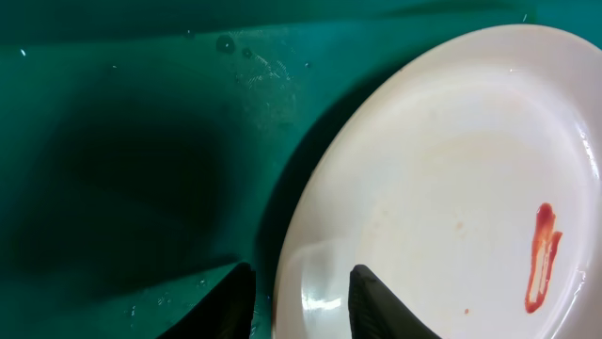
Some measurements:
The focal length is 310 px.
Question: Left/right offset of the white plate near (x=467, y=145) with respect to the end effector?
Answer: 63mm right

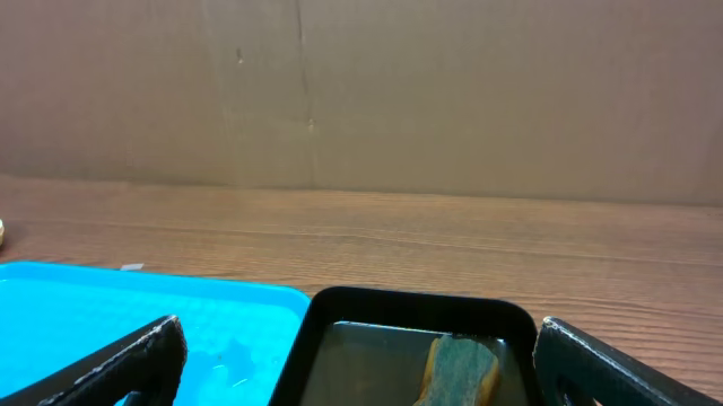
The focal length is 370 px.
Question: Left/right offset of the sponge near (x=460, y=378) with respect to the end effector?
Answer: 74mm right

